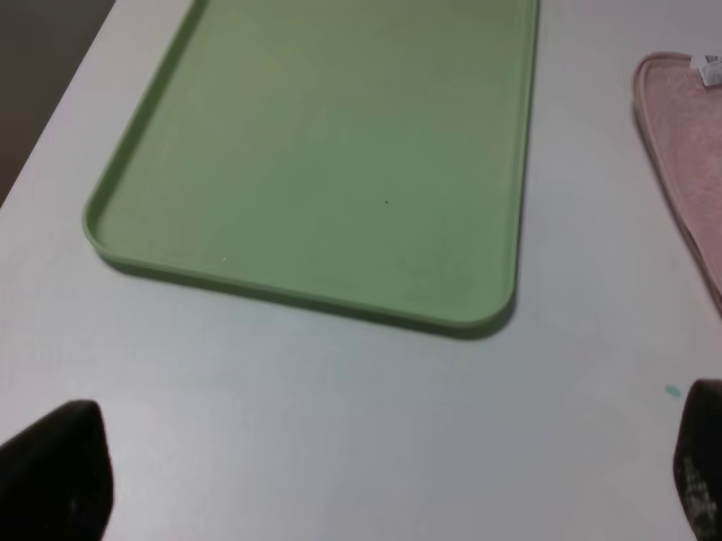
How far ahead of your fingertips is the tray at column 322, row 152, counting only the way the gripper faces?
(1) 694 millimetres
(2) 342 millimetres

2

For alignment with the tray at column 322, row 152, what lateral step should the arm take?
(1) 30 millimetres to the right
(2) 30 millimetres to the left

2

